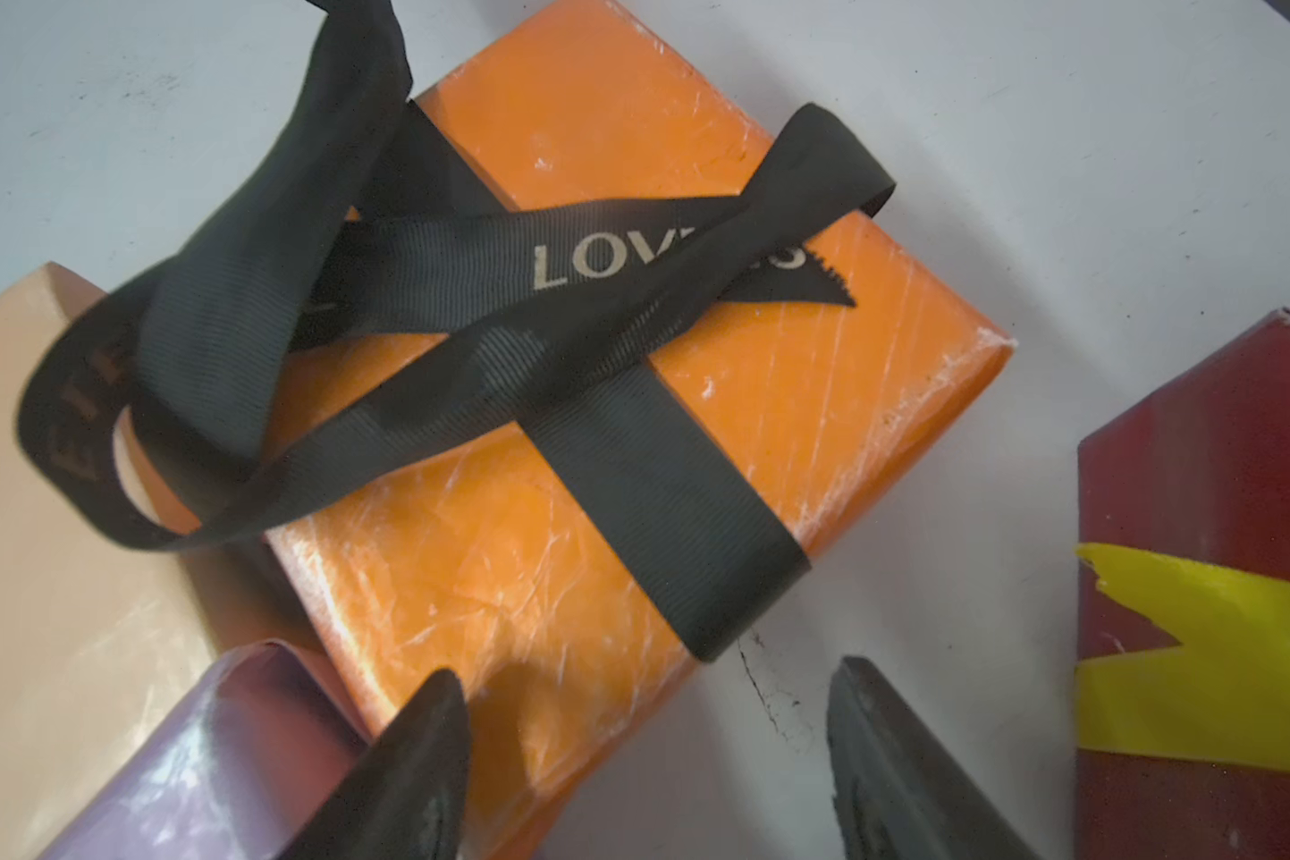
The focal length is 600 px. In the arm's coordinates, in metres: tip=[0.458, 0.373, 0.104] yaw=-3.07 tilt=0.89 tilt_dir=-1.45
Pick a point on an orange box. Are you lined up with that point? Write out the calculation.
Orange box: pixel (526, 570)
Spot straight below the gripper: (596, 688)
Error right in the picture: about -0.013 m
Error up in the picture: about 0.017 m
Picture right, in the arm's axes = (cos(yaw), sin(yaw)) = (cos(-3.07), sin(-3.07)) = (-0.997, -0.072)
Picture up, in the arm's axes = (-sin(yaw), cos(yaw)) = (0.072, -0.997)
Move = error right * picture right + error up * picture up = -0.013 * (-0.997, -0.072) + 0.017 * (0.072, -0.997) = (0.014, -0.016) m
Goal = tip + move = (0.458, 0.373) + (0.014, -0.016) = (0.472, 0.357) m
Distance to move = sqrt(0.014^2 + (-0.016)^2) = 0.021 m
Lined up (within 0.02 m)? 0.021 >= 0.02, so no
